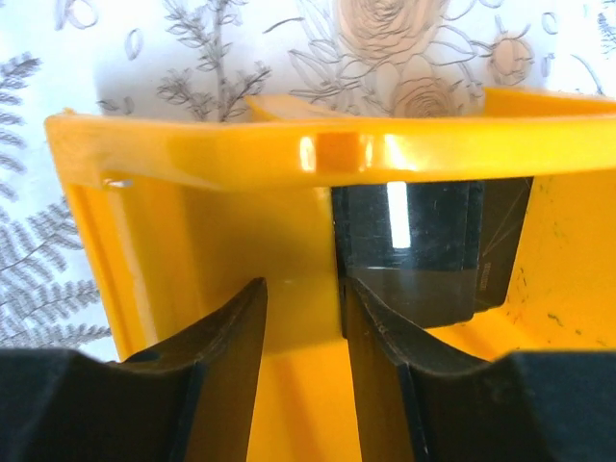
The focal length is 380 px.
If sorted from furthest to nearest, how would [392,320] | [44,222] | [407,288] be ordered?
1. [407,288]
2. [44,222]
3. [392,320]

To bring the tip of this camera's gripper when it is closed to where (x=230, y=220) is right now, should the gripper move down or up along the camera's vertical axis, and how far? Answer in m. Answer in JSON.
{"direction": "up", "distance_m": 0.025}

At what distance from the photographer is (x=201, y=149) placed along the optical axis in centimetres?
6.4

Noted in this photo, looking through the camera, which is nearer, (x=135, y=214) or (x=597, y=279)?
(x=135, y=214)

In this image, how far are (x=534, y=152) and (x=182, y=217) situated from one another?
101 millimetres

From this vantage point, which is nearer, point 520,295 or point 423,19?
point 423,19

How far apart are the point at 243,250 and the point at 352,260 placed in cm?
4.2

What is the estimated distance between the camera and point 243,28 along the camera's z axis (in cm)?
11.6

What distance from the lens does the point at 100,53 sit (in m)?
0.11

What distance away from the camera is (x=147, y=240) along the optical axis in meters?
0.11

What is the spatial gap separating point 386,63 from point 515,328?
0.13 meters

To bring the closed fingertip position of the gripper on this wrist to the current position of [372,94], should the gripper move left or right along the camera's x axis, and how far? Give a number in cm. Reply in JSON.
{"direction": "right", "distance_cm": 2.5}

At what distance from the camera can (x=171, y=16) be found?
11.0 centimetres

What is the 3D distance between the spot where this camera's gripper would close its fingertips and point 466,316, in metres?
0.08

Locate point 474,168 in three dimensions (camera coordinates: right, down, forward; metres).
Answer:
(0.032, -0.013, 0.072)

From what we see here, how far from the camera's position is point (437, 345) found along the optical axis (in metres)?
0.08

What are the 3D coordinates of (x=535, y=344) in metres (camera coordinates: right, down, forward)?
(0.100, 0.048, 0.164)

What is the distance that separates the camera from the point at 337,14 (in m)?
0.12

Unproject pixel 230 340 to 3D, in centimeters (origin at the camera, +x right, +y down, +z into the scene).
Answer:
(-1.7, 2.3, 8.4)

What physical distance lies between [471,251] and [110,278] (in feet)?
0.43

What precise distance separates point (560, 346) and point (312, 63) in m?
0.15

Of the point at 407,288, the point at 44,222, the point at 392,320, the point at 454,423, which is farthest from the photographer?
the point at 407,288

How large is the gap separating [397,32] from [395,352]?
10.8 centimetres

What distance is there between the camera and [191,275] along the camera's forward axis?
132 mm

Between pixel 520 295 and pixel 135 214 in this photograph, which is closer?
pixel 135 214

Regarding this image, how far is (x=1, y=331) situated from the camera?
0.444ft

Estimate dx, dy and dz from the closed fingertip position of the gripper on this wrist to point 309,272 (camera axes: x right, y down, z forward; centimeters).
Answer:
(0.2, -0.5, 0.0)
